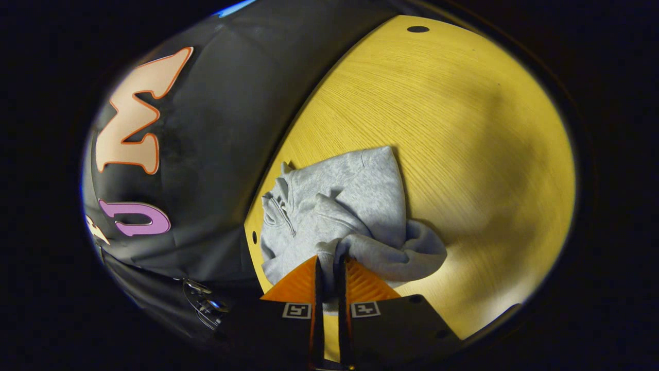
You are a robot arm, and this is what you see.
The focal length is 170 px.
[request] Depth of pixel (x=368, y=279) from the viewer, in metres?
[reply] about 0.093 m
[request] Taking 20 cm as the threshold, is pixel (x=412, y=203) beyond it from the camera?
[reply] no
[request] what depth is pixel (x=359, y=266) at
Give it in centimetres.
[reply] about 11.1 cm
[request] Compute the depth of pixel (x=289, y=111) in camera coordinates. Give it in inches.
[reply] about 13.3 in
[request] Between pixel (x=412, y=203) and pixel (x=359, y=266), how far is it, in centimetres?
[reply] about 9.9 cm
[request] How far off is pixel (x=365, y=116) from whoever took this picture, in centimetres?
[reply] about 22.5 cm
